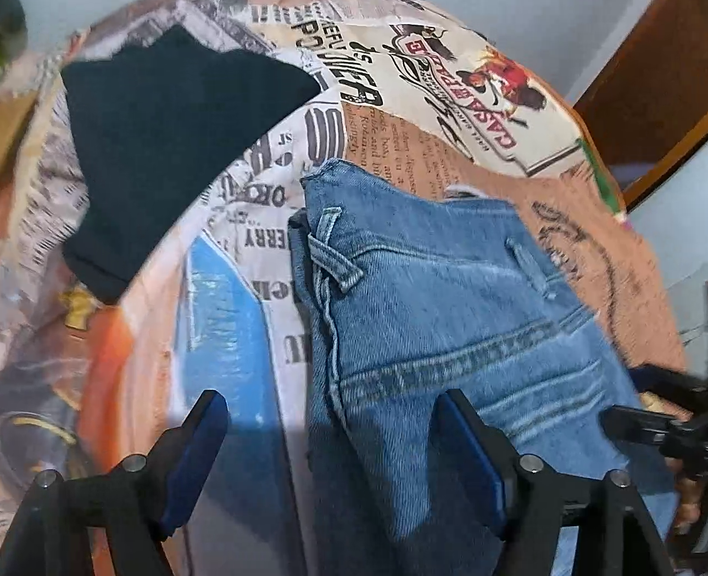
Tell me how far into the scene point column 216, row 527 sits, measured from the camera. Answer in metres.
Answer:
0.098
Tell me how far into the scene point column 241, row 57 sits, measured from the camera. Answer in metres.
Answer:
0.246
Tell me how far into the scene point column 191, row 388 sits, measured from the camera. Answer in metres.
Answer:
0.131
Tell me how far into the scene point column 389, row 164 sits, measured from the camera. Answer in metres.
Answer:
0.256
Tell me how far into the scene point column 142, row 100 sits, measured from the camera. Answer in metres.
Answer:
0.265
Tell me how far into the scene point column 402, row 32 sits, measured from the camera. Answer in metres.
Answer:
0.433
